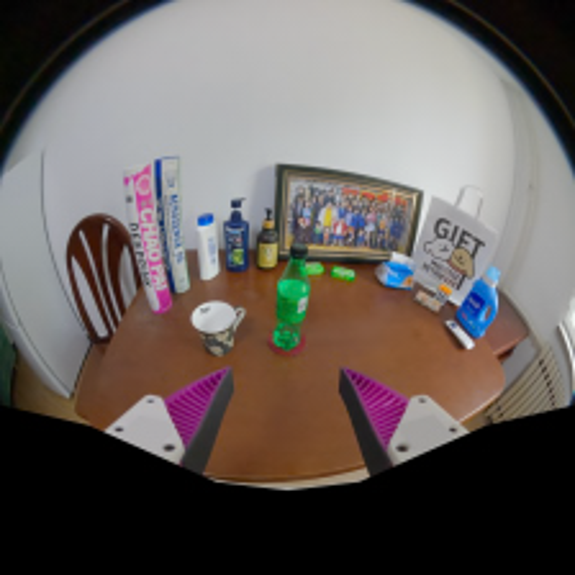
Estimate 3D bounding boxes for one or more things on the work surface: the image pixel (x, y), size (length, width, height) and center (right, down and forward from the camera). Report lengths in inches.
- patterned white mug: [216, 322]; [4.2, 3.7, 3.7]; [-6.1, 3.9, 18.5] in

